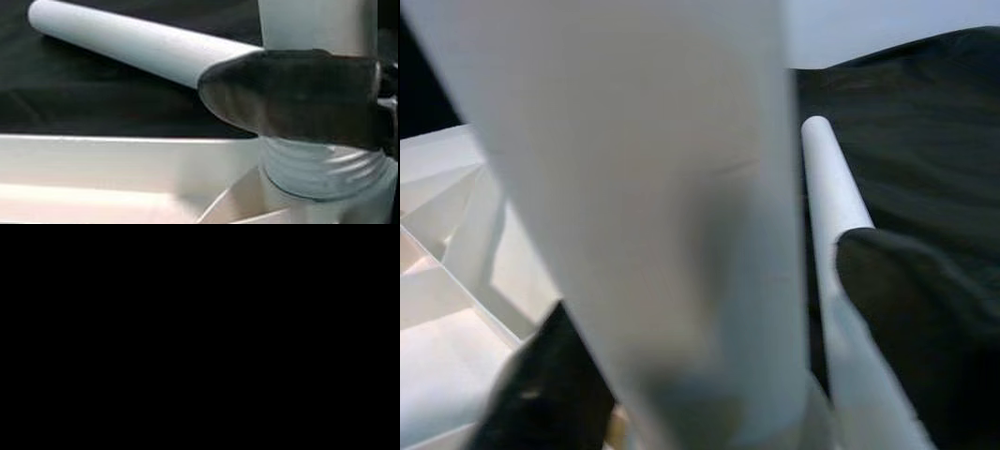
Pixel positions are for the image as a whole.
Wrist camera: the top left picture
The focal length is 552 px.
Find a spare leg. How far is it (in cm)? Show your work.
Position in the image: (132, 43)
Edges: (135, 66), (146, 20)
Apparent size = √((146 − 135)² + (66 − 20)²) = 47 px
Real size ≈ 2.7 cm
Depth = focal length × real size / apparent size = 552 × 2.7 / 47 = 31.7 cm
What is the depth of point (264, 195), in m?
0.209
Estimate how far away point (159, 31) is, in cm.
30.7
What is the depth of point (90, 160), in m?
0.237
